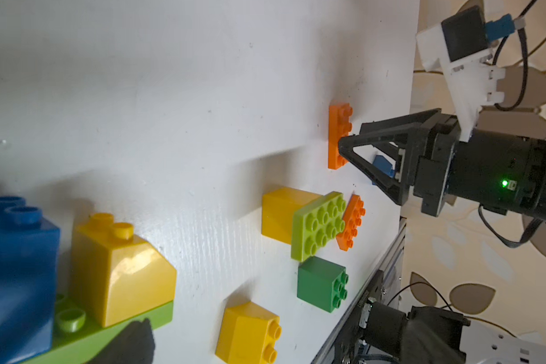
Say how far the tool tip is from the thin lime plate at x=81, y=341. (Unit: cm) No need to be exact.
7 centimetres.
